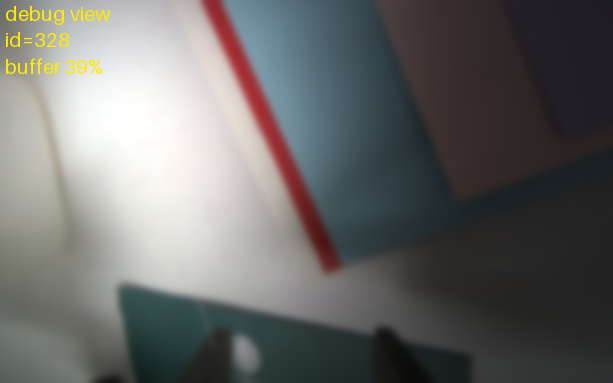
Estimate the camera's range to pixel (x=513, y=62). Pixel (x=513, y=62) sits about 8.7 cm away.
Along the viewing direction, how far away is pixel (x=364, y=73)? Roughly 10.4 cm.
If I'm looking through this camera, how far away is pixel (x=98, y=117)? Somewhere near 17.2 cm.
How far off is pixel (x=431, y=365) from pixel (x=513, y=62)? It comes to 11.0 cm.
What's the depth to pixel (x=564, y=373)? Close to 10.0 cm.
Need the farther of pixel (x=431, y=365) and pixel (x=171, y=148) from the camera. Pixel (x=171, y=148).
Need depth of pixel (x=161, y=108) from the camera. Somewhere near 14.8 cm.
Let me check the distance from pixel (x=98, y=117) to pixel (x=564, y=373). It's about 25.6 cm.
